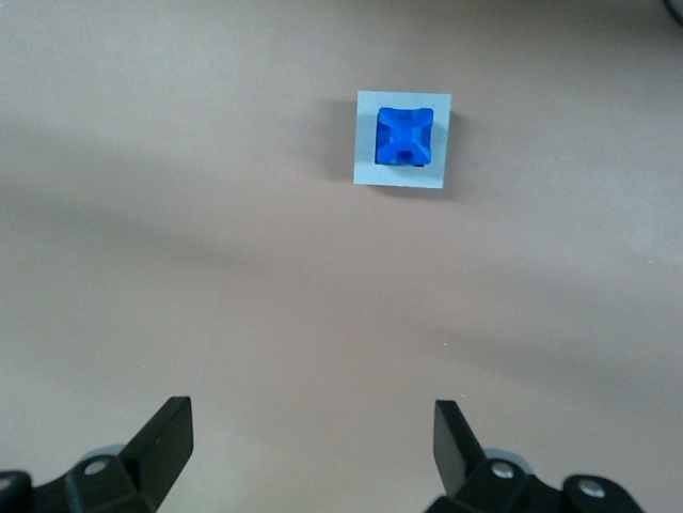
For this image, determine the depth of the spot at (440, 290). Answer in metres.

0.519 metres

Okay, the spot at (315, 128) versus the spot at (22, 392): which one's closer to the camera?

the spot at (315, 128)

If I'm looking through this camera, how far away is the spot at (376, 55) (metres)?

0.464 metres

